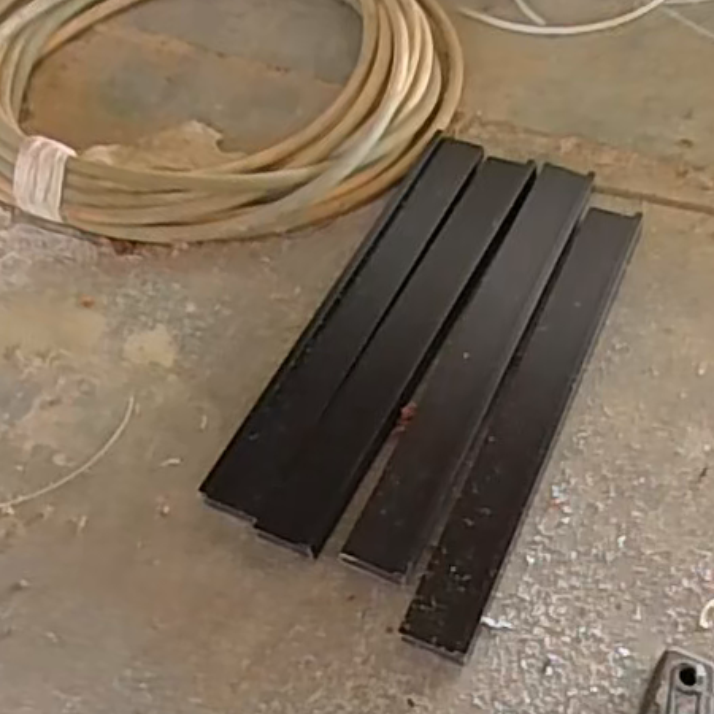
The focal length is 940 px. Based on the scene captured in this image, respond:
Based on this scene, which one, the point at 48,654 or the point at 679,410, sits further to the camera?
the point at 679,410

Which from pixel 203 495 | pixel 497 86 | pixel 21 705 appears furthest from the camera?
pixel 497 86

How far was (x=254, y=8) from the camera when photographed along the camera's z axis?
96.5 cm

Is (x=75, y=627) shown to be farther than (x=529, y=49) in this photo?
No

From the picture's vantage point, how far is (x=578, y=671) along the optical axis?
547 mm

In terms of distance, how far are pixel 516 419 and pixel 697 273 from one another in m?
0.208

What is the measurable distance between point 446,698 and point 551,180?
425 mm

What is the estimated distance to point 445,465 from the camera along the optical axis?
24.43 inches

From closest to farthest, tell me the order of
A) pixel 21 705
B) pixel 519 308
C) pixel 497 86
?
1. pixel 21 705
2. pixel 519 308
3. pixel 497 86

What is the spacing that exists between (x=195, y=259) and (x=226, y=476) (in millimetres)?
220

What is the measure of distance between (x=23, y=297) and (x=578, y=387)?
441 millimetres

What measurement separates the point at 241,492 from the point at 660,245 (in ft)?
1.256

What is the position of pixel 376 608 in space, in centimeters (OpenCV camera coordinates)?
(1.2, 15.9, 58.2)

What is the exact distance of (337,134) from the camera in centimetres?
79.2

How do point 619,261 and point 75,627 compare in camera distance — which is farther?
point 619,261

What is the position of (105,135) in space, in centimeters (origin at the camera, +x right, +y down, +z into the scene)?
(-22.3, -19.5, 86.3)

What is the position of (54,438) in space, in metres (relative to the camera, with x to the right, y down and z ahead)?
(-0.218, 0.060, 0.685)

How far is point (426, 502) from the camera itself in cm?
60.6

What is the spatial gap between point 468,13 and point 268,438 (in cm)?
49.7

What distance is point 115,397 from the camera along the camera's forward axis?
70.4cm

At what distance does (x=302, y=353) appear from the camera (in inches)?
27.23

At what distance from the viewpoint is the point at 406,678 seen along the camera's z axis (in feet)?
1.820

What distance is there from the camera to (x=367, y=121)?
795 mm
